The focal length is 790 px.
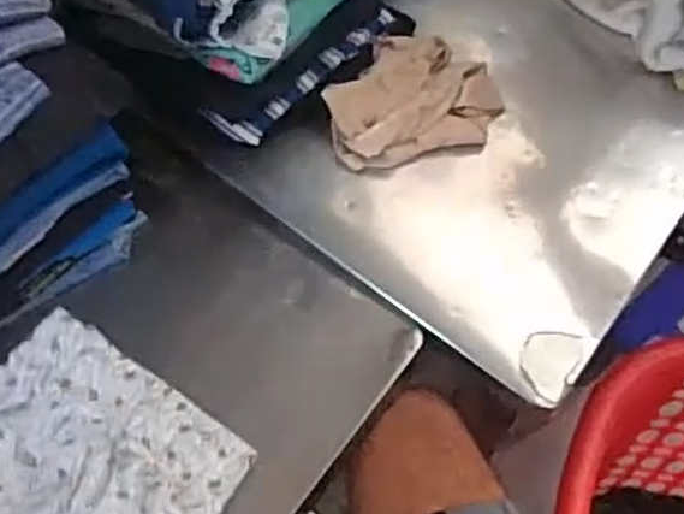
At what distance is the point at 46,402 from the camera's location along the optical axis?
571 mm

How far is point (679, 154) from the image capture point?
2.231 feet

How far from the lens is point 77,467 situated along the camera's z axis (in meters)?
0.560

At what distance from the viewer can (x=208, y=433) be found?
560 mm

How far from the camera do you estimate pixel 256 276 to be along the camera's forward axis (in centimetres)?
64.0

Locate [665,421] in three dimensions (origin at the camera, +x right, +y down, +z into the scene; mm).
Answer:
(337, 167, 842)

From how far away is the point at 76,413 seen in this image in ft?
1.884

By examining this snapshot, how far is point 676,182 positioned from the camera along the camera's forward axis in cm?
66.4

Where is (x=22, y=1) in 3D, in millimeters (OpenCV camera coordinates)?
(-216, -174, 530)

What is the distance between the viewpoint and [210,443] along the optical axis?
55.7 centimetres

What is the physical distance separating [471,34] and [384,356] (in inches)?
15.63

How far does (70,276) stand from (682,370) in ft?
1.865

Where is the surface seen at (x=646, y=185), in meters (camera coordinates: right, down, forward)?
(0.262, -0.062, 0.669)

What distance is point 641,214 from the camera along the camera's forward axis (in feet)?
2.150
